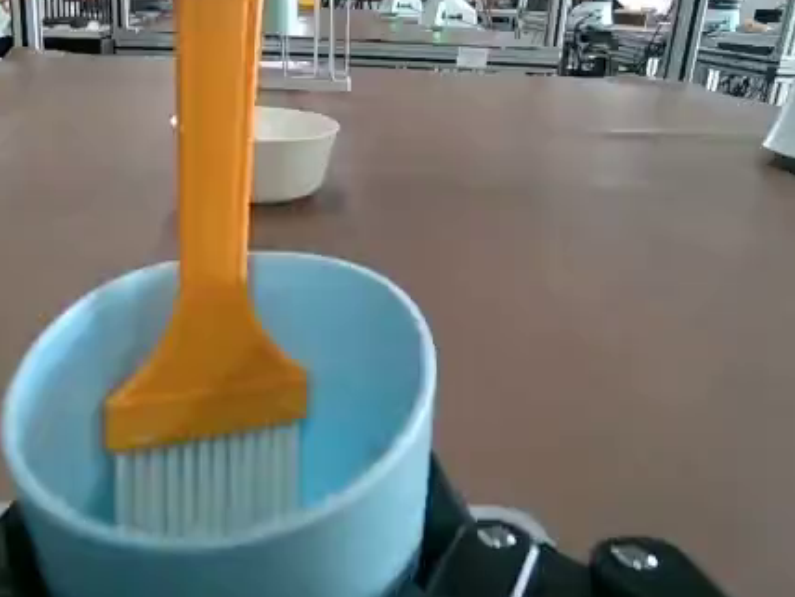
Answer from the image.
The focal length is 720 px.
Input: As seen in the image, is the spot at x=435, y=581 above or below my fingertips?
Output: below
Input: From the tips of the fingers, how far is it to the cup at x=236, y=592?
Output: roughly 68 mm
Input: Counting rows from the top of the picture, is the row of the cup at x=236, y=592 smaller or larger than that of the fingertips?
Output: larger
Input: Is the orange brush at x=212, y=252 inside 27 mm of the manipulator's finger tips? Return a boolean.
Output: false
